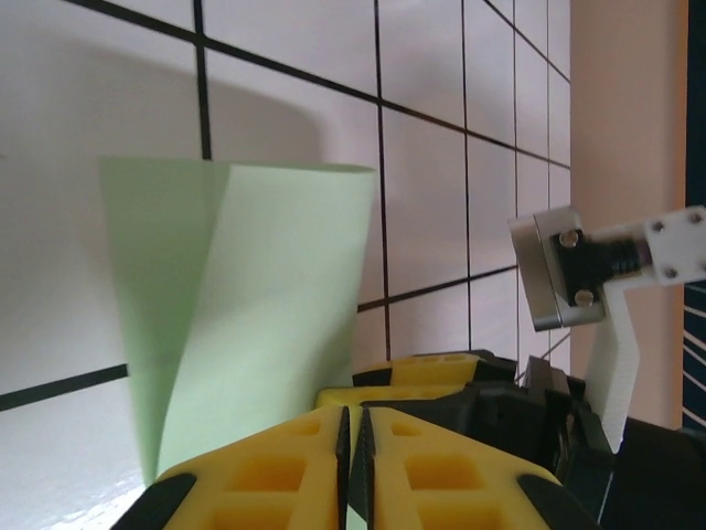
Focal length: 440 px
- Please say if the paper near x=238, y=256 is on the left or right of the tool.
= left
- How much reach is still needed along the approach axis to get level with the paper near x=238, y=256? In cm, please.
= 6.8
